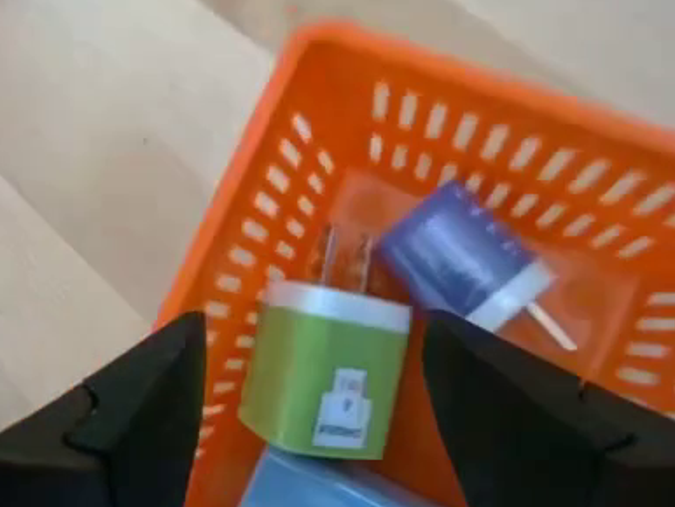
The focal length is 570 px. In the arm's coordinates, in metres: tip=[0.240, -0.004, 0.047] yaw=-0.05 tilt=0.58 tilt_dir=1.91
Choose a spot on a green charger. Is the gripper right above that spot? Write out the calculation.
Green charger: at (326, 373)
Spot straight below the gripper: (333, 337)
Offset right in the image ~ -0.002 m
Offset up in the image ~ -0.007 m
Image right, in the arm's axes = (cos(yaw), sin(yaw)) = (cos(-0.05), sin(-0.05)) = (0.999, -0.050)
Image up, in the arm's axes = (-sin(yaw), cos(yaw)) = (0.050, 0.999)
Move = offset right * image right + offset up * image up = -0.002 * (0.999, -0.050) + (-0.007) * (0.050, 0.999) = (-0.002, -0.007) m
Target = tip + move = (0.240, -0.004) + (-0.002, -0.007) = (0.238, -0.011) m
Length of the move = sqrt((-0.002)**2 + (-0.007)**2) = 0.007 m
Lined up (within 0.02 m)? 0.007 < 0.02, so yes
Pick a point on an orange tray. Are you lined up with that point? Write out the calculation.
Orange tray: at (621, 226)
Spot straight below the gripper: (333, 337)
Offset right in the image ~ 0.068 m
Offset up in the image ~ 0.027 m
Image right, in the arm's axes = (cos(yaw), sin(yaw)) = (cos(-0.05), sin(-0.05)) = (0.999, -0.050)
Image up, in the arm's axes = (-sin(yaw), cos(yaw)) = (0.050, 0.999)
Move = offset right * image right + offset up * image up = 0.068 * (0.999, -0.050) + 0.027 * (0.050, 0.999) = (0.069, 0.024) m
Target = tip + move = (0.240, -0.004) + (0.069, 0.024) = (0.309, 0.020) m
Length of the move = sqrt(0.069**2 + 0.024**2) = 0.073 m
Lined up (within 0.02 m)? 0.073 >= 0.02, so no
